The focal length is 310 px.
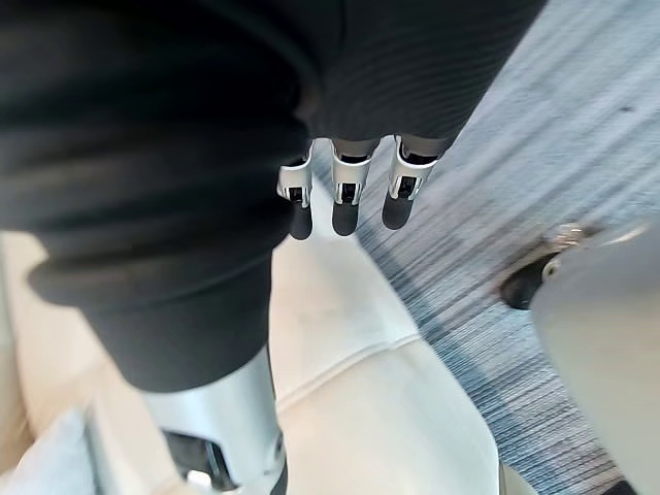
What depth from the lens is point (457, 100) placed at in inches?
2.93

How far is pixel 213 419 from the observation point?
0.216ft

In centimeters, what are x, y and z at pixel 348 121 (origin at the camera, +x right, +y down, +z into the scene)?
(0.6, -3.3, 7.3)

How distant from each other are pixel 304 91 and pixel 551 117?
0.61 metres

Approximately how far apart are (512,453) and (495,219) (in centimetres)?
39.6

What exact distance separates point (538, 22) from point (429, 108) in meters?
0.65

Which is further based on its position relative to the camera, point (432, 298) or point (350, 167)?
point (432, 298)

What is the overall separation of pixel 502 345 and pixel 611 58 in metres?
0.48

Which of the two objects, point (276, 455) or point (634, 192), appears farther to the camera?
point (634, 192)

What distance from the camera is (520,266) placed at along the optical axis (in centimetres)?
52.1

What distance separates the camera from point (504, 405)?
0.53 meters

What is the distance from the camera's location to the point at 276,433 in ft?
0.26

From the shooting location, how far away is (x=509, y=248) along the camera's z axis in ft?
1.73

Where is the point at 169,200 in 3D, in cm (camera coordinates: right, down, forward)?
(-2.4, -0.9, 4.9)

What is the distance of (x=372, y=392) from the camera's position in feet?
0.94

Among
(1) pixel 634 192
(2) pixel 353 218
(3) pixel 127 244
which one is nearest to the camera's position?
(3) pixel 127 244

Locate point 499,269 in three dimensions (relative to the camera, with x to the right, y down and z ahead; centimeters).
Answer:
(30.5, 1.4, 53.5)

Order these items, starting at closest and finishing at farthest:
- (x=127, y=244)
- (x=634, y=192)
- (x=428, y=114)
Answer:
(x=127, y=244), (x=428, y=114), (x=634, y=192)

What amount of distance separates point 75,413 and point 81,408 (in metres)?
0.02

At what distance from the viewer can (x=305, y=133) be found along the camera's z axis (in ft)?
0.20

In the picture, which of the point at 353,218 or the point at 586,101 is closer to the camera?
the point at 353,218

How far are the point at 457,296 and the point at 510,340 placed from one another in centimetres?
10.9

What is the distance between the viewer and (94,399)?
367 millimetres
